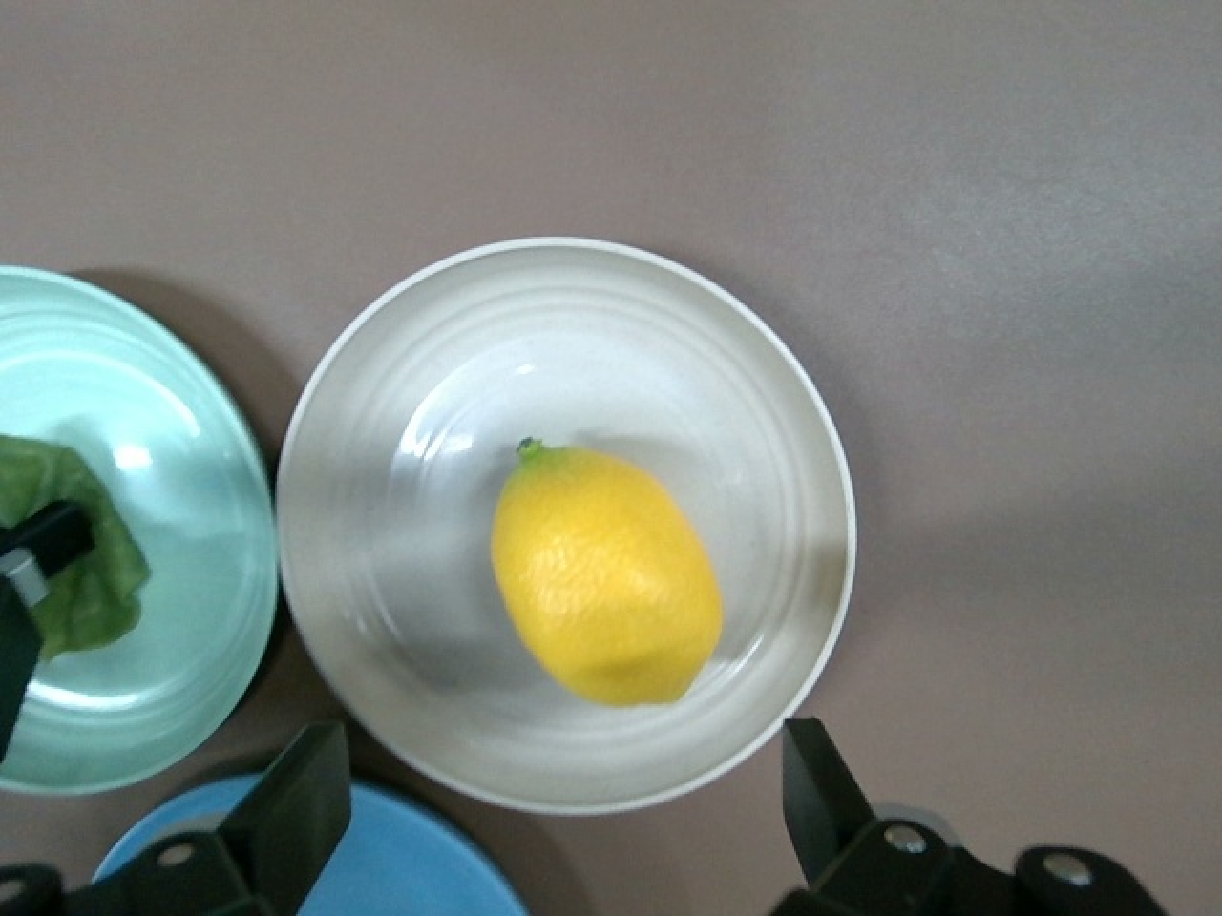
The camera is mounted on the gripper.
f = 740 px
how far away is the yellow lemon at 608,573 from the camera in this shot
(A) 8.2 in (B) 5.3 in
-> (A) 8.2 in
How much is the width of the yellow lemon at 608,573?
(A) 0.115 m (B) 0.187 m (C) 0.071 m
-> (C) 0.071 m
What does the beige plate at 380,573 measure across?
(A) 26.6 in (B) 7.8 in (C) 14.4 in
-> (B) 7.8 in
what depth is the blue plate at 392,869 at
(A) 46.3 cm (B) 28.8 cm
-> (B) 28.8 cm
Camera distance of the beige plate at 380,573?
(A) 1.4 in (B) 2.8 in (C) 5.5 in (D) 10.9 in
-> (D) 10.9 in
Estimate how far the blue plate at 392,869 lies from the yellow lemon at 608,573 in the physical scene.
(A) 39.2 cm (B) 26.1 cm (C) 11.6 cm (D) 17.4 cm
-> (D) 17.4 cm
